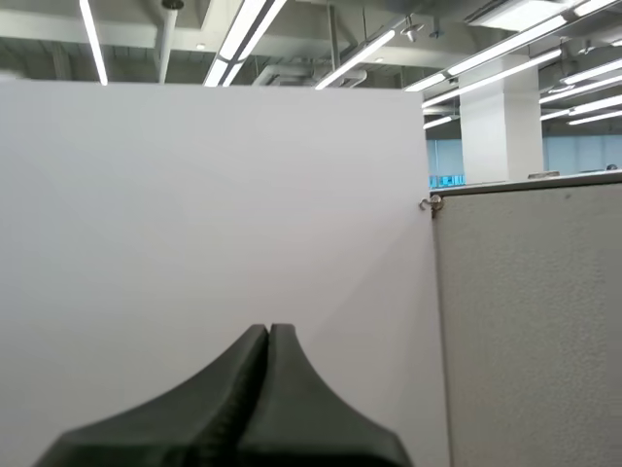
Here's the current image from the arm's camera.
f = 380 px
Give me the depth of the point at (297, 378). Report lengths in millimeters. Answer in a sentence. It's roughly 79 millimetres from the lens.
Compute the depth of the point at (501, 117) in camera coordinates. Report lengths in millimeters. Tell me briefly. Looks like 3994 millimetres.
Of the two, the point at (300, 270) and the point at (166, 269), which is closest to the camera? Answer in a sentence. Pretty sure it's the point at (166, 269).
